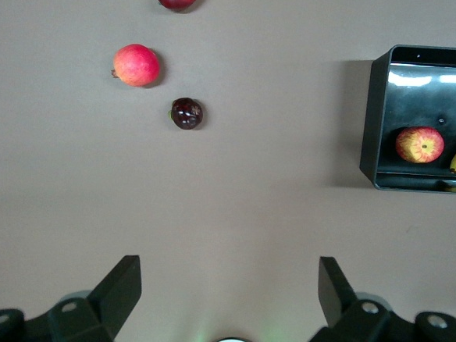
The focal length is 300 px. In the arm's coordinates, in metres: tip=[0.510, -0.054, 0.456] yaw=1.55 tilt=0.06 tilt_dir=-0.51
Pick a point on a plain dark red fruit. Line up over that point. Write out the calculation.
Plain dark red fruit: at (186, 109)
Going straight down, the gripper lands at: (250, 156)
Gap right in the picture: about -0.114 m
Gap up in the picture: about 0.097 m
Picture right, in the arm's axes = (cos(yaw), sin(yaw)) = (cos(1.55), sin(1.55)) = (0.021, 1.000)
Picture up, in the arm's axes = (-sin(yaw), cos(yaw)) = (-1.000, 0.021)
Move = gap right * picture right + gap up * picture up = -0.114 * (0.021, 1.000) + 0.097 * (-1.000, 0.021) = (-0.099, -0.112) m
Goal = tip + move = (0.510, -0.054) + (-0.099, -0.112) = (0.411, -0.166) m
Length of the move = sqrt((-0.099)^2 + (-0.112)^2) = 0.149 m
Lined up before the move (within 0.02 m)? 0.149 >= 0.02, so no
